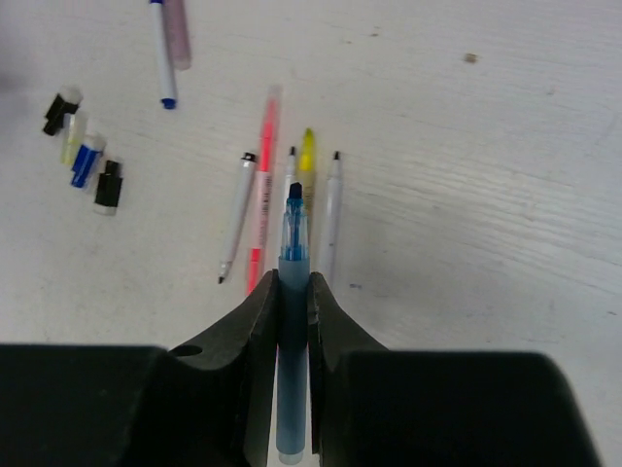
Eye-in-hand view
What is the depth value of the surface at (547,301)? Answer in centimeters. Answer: 19.5 centimeters
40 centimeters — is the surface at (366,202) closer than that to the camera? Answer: yes
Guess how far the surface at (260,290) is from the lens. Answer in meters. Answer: 0.123 meters
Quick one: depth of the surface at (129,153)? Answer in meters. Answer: 0.281 meters
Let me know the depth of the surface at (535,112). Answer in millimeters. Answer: 194 millimeters
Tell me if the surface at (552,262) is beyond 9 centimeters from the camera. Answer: yes
